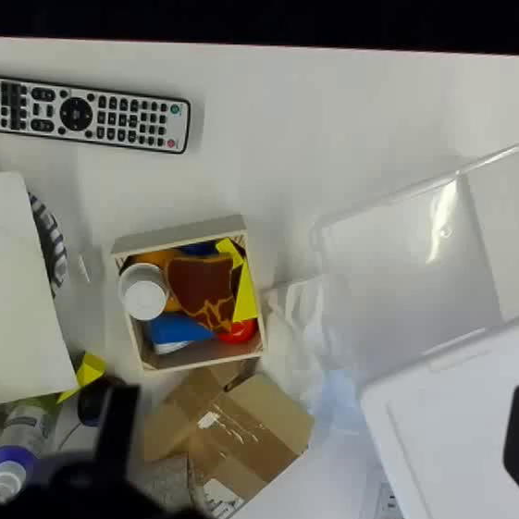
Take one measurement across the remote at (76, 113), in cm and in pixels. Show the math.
Physical span ~ 4.7 cm
Edge pixels: (73, 139), (80, 87)
Apparent span = sqrt((80 - 73)**2 + (139 - 87)**2) = 52 px
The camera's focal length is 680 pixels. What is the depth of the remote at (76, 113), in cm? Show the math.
Depth = focal length * physical span / apparent span = 680 * 4.7 / 52 = 61.5 cm
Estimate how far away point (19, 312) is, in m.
0.675
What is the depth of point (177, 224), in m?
0.693
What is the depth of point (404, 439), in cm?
65.5
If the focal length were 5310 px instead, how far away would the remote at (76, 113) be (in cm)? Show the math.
Depth = focal length * physical span / apparent span = 5310 * 4.7 / 52 = 479.9 cm
